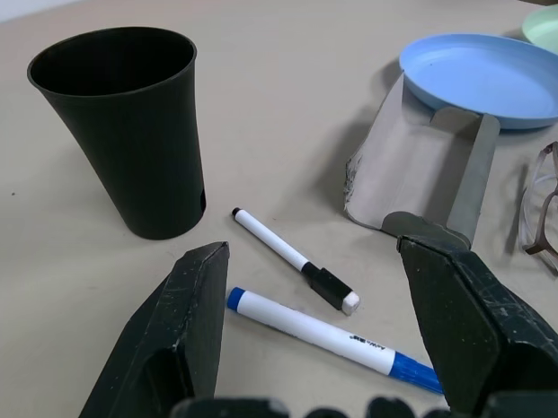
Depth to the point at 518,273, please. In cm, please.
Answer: 21.3
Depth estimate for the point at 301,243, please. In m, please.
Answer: 0.225
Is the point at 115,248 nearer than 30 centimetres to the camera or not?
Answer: Yes.
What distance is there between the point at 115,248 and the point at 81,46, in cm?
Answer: 11.5
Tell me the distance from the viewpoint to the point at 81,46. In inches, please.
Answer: 7.2
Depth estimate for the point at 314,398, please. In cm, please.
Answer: 16.5
